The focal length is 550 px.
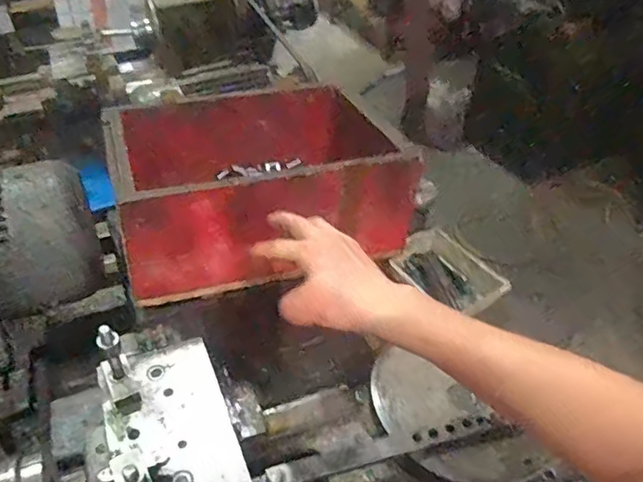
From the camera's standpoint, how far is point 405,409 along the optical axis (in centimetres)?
60.0

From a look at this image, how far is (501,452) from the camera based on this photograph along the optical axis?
1.918ft

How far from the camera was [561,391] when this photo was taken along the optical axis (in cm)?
39.8

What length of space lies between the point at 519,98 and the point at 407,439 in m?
0.600

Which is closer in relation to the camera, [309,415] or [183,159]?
[309,415]

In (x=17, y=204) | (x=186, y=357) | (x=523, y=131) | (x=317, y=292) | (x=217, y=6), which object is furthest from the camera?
(x=217, y=6)

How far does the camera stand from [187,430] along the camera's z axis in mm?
516

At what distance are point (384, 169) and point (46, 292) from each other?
0.458 meters

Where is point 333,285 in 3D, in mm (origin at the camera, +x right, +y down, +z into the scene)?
(9, 36, 461)

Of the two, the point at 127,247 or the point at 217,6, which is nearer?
the point at 127,247

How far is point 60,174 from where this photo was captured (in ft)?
2.277

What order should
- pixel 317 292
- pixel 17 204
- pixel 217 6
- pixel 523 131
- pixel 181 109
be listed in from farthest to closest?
pixel 217 6 > pixel 523 131 > pixel 181 109 > pixel 17 204 > pixel 317 292

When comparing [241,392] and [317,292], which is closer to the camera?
[317,292]

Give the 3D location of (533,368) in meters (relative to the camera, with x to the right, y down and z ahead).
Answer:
(0.146, 0.089, 0.410)

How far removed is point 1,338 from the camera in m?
0.627

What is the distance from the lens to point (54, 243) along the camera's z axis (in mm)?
645

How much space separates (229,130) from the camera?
81.8 centimetres

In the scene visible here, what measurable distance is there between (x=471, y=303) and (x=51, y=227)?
25.71 inches

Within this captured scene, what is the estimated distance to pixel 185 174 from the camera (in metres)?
0.836

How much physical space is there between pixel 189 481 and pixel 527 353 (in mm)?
298

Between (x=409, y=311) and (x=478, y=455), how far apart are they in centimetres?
21.6

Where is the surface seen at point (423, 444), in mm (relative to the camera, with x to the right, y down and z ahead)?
(98, 200, 566)

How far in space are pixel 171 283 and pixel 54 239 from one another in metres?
0.159
